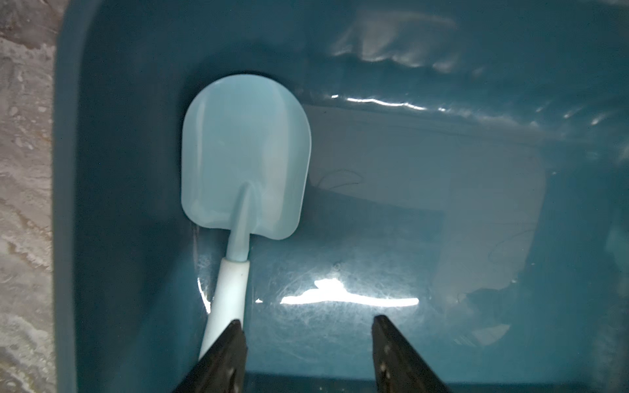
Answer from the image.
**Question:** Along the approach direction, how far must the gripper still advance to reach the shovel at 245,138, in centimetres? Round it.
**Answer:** 6 cm.

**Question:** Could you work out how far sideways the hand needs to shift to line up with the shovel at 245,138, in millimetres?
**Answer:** Left by 36 mm.

